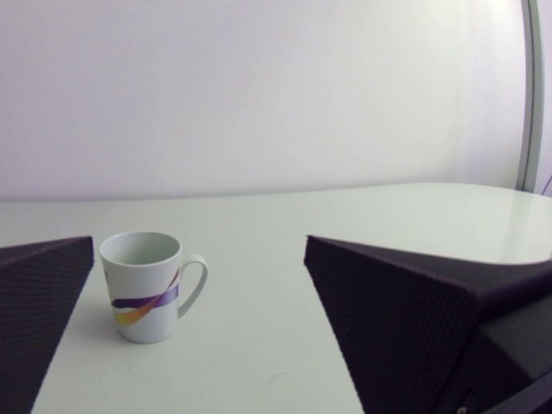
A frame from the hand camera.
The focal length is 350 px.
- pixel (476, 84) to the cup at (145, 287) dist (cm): 119.6
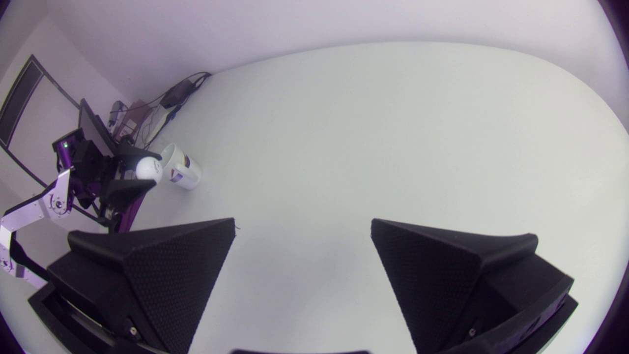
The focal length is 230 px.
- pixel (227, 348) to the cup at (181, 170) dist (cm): 37.1
